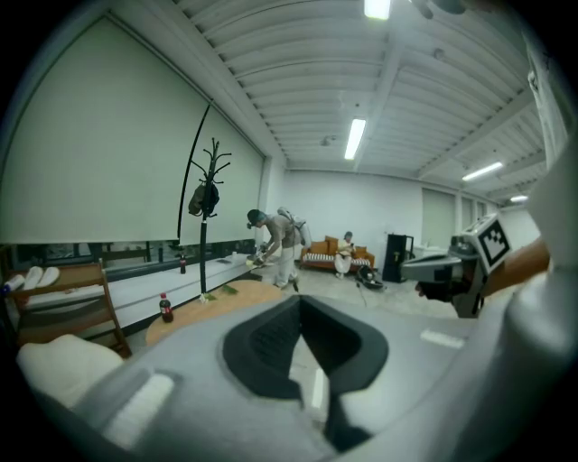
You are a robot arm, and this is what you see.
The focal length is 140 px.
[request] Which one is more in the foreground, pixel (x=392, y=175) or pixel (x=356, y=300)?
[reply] I'd say pixel (x=356, y=300).
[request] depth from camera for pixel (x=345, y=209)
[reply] Pixel (x=345, y=209) sits about 3.46 m away.
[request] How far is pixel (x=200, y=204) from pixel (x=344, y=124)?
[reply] Roughly 2.50 m.
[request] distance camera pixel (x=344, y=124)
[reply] It's 1.95 m away.
